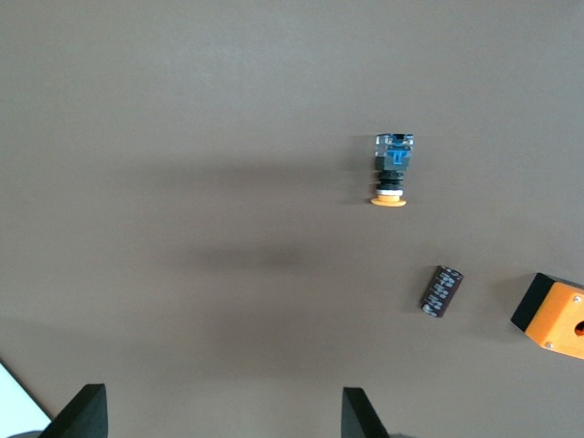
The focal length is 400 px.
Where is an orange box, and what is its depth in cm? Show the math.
Location: (552, 317)
Edge pixels: (544, 348), (564, 282)
Size in the image = √((564 − 544)² + (348 − 282)²) = 69 px
True size ≈ 8.4 cm
Depth = focal length × true size / size in the image = 400 × 8.4 / 69 = 48.7 cm
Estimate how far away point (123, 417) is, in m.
0.597
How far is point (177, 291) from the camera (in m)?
0.526
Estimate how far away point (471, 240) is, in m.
0.503
